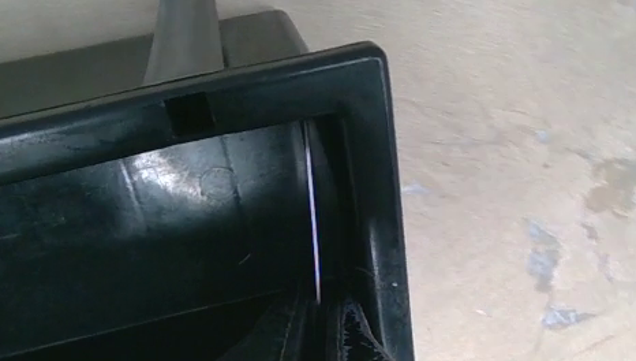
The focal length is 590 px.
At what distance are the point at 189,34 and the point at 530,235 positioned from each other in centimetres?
16.2

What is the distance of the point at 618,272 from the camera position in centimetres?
25.3

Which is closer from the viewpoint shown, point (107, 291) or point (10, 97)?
point (10, 97)

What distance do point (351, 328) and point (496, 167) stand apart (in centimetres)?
12.7

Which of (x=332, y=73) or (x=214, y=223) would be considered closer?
(x=332, y=73)

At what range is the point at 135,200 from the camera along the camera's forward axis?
18.6 cm

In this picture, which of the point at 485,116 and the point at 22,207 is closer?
the point at 22,207

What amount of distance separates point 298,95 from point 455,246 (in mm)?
143

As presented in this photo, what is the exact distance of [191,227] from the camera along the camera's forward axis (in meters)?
0.19

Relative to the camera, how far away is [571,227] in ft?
0.77

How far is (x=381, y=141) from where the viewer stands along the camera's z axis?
0.11 meters

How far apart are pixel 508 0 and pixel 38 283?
0.572 ft

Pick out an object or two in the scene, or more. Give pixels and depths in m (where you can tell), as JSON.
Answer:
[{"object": "credit card", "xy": [311, 209]}, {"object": "black box", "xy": [107, 127], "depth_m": 0.101}]

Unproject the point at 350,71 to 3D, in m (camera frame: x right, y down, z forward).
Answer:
(0.006, -0.019, 0.104)

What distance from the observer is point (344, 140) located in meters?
0.11

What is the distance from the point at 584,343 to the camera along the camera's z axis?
272mm

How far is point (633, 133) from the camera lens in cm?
21.8

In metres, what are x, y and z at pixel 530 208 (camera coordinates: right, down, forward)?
(0.084, 0.011, 0.226)
